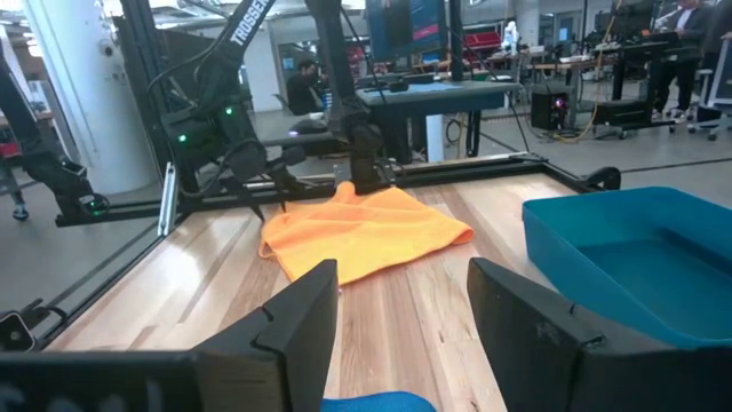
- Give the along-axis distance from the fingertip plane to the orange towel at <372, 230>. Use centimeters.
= 39.6
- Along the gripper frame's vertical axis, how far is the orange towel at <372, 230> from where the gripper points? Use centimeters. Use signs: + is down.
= 16.5
